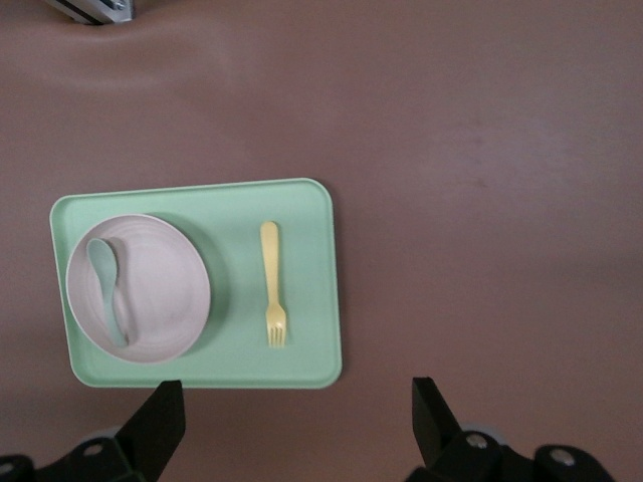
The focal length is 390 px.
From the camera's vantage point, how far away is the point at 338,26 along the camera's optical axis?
1.455ft

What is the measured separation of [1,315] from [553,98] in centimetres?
77.2

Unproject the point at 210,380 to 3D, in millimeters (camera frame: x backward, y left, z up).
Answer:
(-518, 152, -184)

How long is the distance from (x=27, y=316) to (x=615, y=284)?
2.506ft

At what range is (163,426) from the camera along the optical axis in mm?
130

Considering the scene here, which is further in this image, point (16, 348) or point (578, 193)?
point (16, 348)

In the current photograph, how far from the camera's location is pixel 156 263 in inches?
19.82

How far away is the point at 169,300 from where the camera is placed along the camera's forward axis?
0.508 m

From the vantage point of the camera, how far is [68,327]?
0.530m

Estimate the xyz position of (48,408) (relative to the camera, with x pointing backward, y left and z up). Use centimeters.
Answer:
(-56.1, 40.1, -24.1)

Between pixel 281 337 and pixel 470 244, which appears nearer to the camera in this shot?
pixel 470 244

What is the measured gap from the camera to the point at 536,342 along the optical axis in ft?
1.511

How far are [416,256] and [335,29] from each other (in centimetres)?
28.0

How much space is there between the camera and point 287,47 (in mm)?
454

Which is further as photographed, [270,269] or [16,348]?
[16,348]

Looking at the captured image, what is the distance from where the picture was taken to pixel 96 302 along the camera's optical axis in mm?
517

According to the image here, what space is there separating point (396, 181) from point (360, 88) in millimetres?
115
